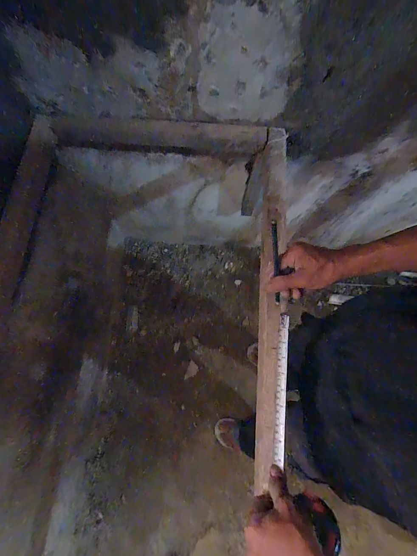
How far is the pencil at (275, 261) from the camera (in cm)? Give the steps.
Edge pixels: (273, 220), (279, 302)
Actual size parallel to the image plane ~ 13.0 cm
Apparent size = sqrt((279 - 273)**2 + (302 - 220)**2) = 82 px
Focal length ~ 260 px
Distance from the camera = focal length * actual size / apparent size = 260 * 13.0 / 82 = 41.2 cm
